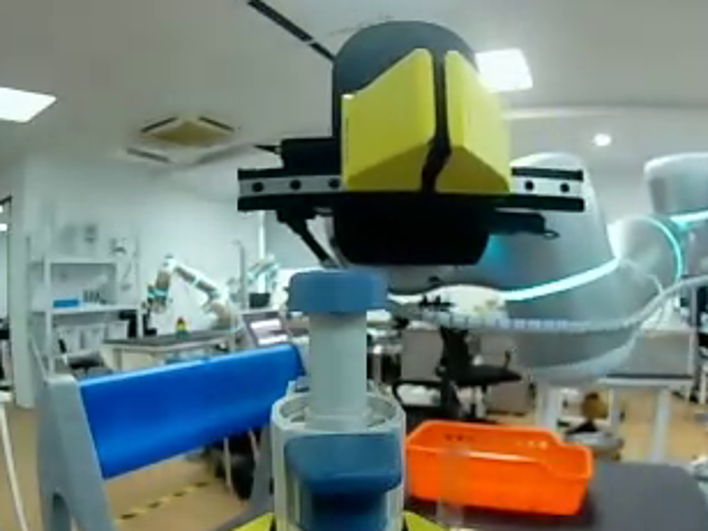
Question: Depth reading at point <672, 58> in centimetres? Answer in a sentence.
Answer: Measured from the camera, point <672, 58> is 260 centimeters away.

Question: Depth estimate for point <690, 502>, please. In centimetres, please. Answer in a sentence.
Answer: Point <690, 502> sits 58 centimeters from the camera.

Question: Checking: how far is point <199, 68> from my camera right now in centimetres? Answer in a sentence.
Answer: Point <199, 68> sits 306 centimeters from the camera.

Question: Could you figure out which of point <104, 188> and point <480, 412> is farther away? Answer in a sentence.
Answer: Of point <104, 188> and point <480, 412>, the one sitting further away is point <104, 188>.

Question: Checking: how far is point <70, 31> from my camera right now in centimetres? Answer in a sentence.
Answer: The distance between the lens and point <70, 31> is 228 centimeters.

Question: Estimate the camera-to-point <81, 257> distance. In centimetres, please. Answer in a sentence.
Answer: Point <81, 257> appears at a camera distance of 439 centimeters.

